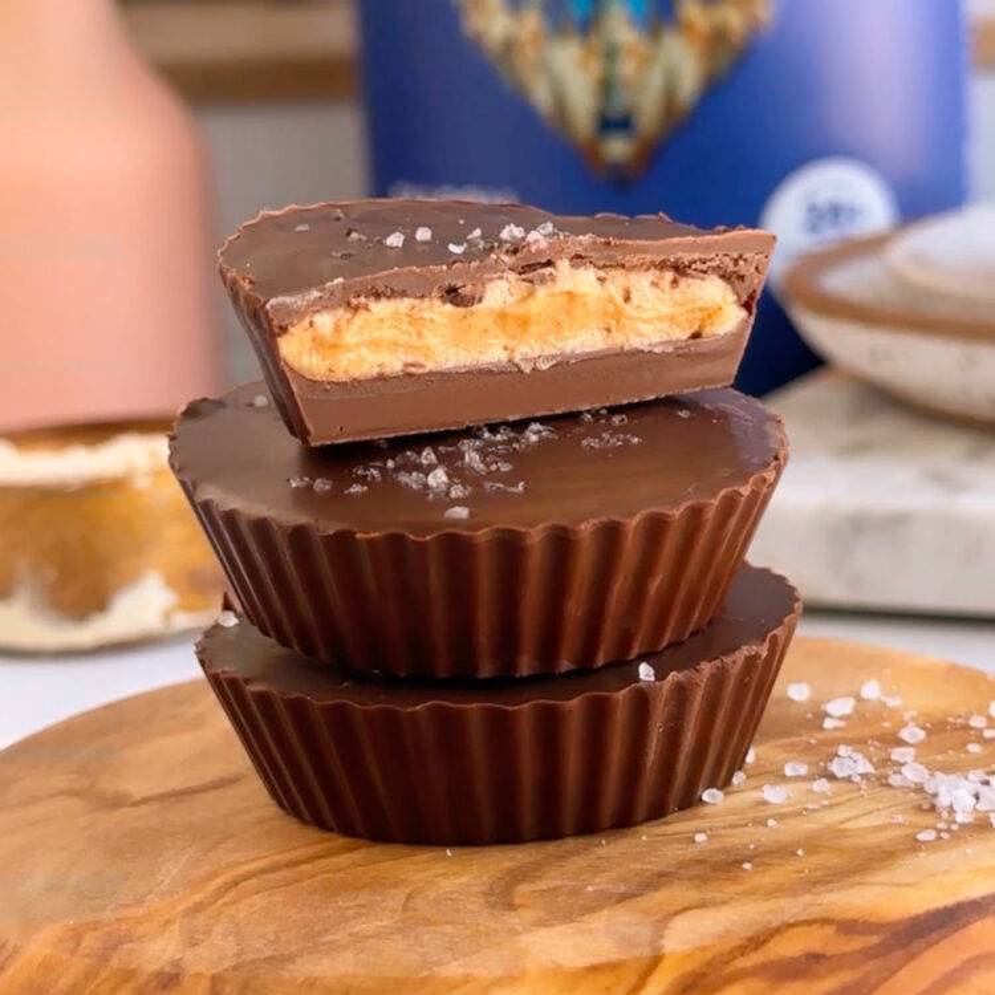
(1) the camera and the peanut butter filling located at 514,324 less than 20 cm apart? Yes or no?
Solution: No
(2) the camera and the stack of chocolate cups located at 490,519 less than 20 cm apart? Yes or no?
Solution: No
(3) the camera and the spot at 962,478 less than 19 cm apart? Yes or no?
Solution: No
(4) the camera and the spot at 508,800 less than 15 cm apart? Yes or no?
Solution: No
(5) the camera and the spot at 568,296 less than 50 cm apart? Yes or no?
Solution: Yes
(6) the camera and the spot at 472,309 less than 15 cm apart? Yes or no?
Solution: No
